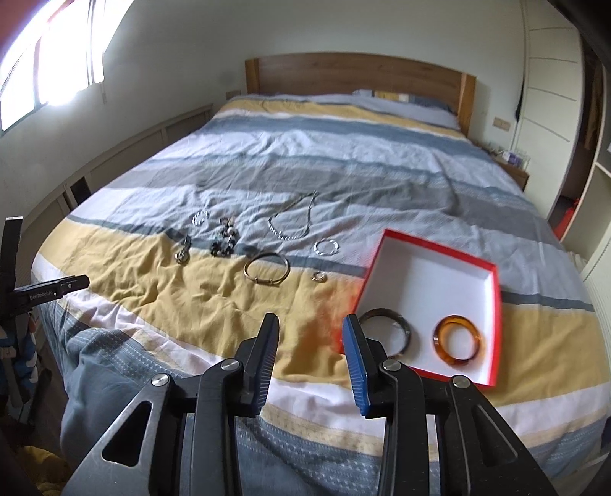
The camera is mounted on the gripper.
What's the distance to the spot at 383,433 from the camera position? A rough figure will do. 7 inches
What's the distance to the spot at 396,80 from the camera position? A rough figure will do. 51 inches
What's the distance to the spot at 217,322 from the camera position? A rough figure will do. 11 inches
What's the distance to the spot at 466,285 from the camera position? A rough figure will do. 13 inches
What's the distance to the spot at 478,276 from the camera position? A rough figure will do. 13 inches
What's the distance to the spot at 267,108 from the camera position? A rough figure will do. 51 inches
